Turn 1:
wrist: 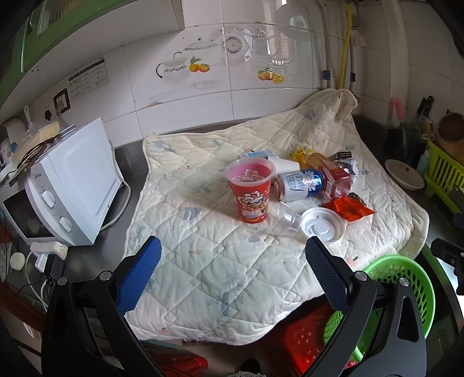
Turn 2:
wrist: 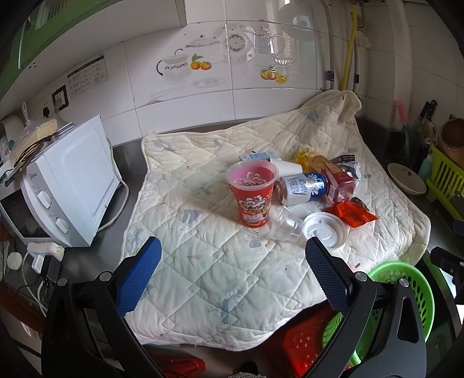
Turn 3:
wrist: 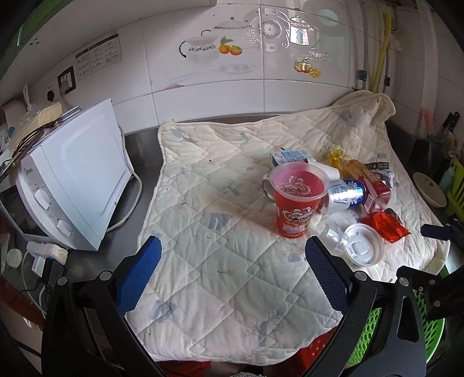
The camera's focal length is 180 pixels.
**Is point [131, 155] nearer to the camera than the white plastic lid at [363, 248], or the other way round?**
the white plastic lid at [363, 248]

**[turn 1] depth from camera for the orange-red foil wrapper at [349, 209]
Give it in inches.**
12.9 inches

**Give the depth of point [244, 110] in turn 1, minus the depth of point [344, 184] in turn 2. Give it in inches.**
9.6 inches

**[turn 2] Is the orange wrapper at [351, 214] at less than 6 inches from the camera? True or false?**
false

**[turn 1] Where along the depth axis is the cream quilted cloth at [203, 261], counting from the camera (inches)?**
11.7 inches

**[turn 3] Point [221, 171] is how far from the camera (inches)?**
18.5 inches

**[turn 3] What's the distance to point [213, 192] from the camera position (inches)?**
16.1 inches

